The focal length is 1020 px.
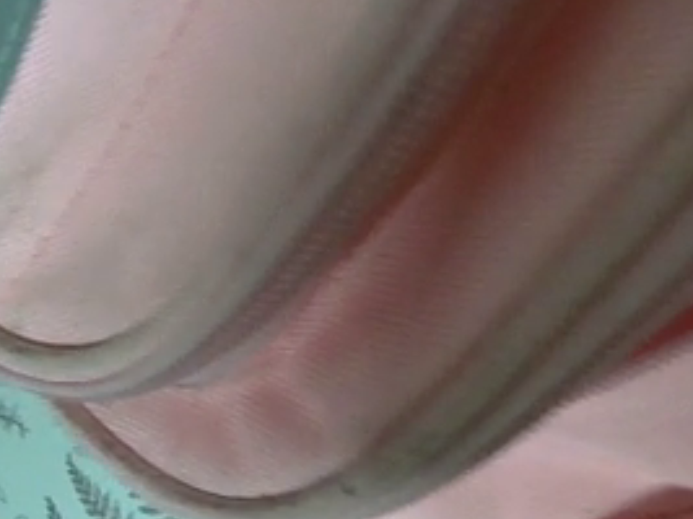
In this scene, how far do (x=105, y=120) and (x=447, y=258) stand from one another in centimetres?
4.4

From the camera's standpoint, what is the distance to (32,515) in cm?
31.8

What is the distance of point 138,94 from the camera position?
0.385ft

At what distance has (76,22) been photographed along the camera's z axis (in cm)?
12.1

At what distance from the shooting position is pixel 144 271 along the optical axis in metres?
0.12

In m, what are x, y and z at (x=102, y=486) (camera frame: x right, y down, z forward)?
(-0.072, 0.068, 0.300)

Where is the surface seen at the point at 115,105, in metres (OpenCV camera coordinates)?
(-0.027, -0.018, 0.120)

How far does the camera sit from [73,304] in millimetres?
126

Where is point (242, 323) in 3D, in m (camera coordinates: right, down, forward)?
(-0.011, 0.007, 0.113)

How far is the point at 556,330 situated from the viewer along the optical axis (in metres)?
0.10

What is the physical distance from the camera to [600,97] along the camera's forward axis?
9.7 cm

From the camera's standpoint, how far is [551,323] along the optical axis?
10.2 centimetres

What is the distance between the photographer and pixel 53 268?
128 mm
